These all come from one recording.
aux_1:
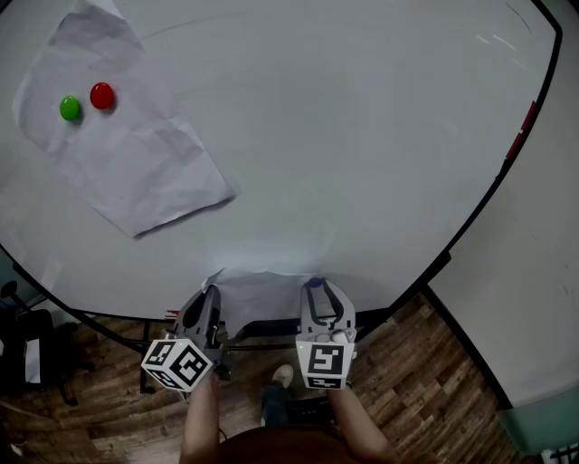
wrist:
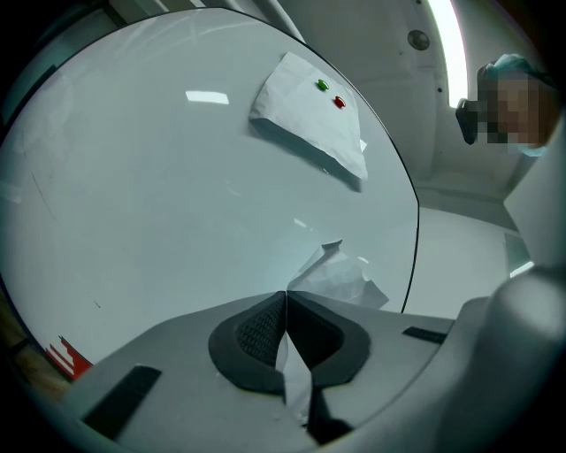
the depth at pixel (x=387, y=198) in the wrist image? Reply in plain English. Somewhere near 26.2 centimeters.
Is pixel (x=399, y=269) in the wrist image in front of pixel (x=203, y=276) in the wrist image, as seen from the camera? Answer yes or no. no
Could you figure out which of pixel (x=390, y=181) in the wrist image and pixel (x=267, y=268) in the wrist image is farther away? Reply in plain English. Pixel (x=390, y=181) in the wrist image sits farther back.
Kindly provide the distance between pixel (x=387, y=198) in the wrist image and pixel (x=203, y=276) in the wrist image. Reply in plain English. Estimated: 36.3 centimeters.
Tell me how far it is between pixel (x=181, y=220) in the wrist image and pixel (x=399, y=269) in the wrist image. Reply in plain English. About 44.7 centimeters.
